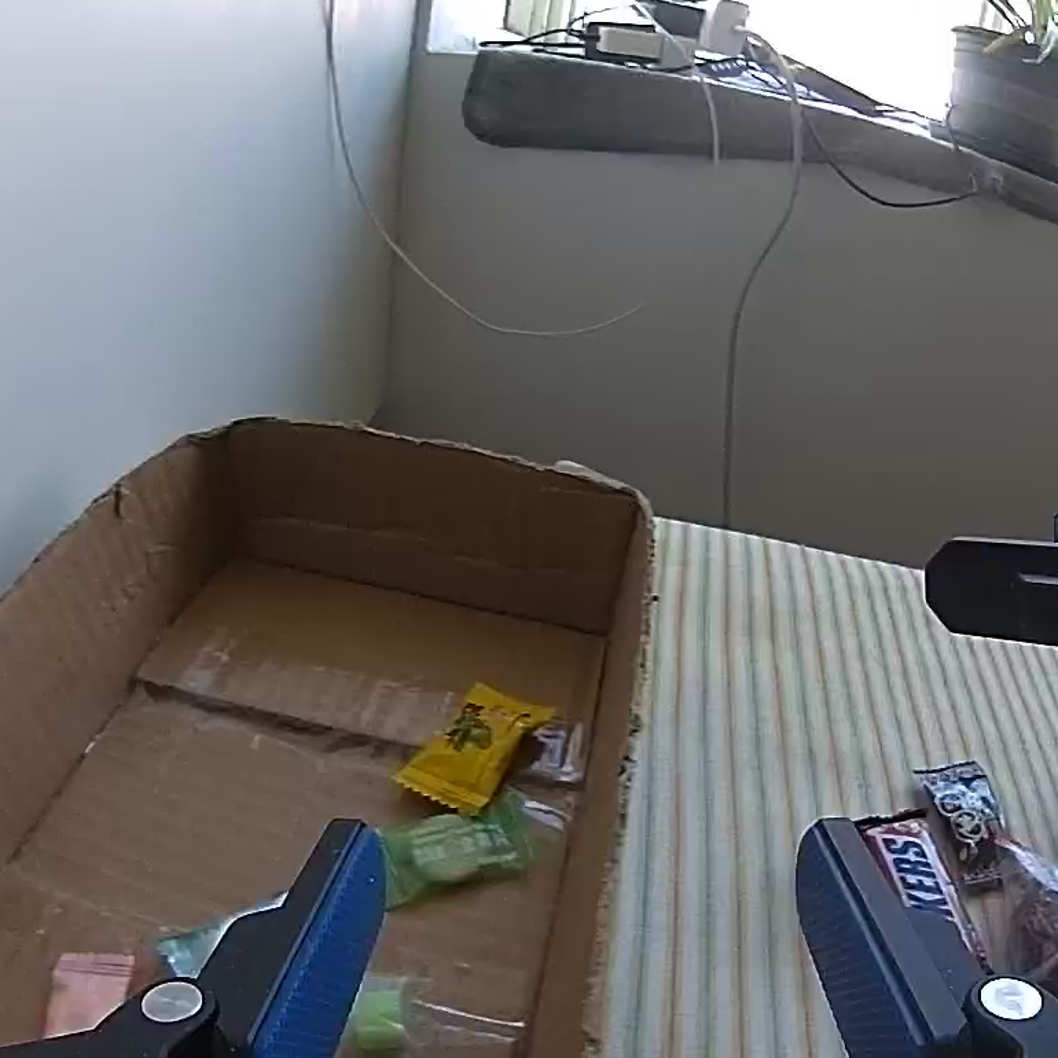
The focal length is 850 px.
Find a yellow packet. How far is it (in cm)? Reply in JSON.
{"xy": [474, 744], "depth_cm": 24.3}
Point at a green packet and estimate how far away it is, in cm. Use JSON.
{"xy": [460, 856], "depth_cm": 22.0}
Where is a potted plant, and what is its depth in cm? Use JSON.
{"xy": [1028, 87], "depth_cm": 53.2}
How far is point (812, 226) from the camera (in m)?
0.599
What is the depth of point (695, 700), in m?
0.296
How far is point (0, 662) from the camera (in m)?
0.189
